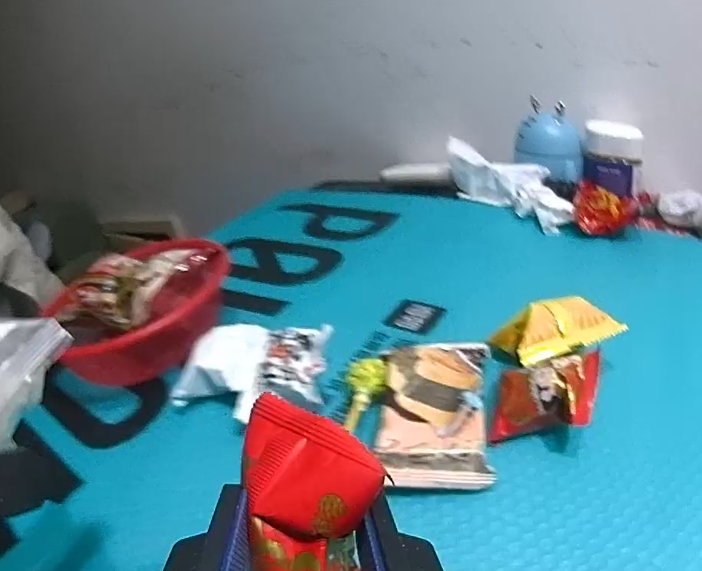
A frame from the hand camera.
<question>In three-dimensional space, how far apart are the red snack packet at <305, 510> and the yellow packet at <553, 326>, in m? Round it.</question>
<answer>Best guess: 0.21 meters.</answer>
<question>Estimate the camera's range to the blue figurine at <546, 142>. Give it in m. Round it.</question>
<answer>About 0.48 meters.</answer>
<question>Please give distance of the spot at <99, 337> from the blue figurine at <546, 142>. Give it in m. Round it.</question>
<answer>Looks like 0.49 meters.</answer>
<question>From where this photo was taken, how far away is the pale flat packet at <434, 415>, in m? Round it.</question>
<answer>Looks like 0.24 meters.</answer>
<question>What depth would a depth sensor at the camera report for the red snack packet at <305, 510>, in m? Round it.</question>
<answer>Close to 0.09 meters.</answer>
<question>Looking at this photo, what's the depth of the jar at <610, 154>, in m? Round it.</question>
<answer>Close to 0.45 meters.</answer>
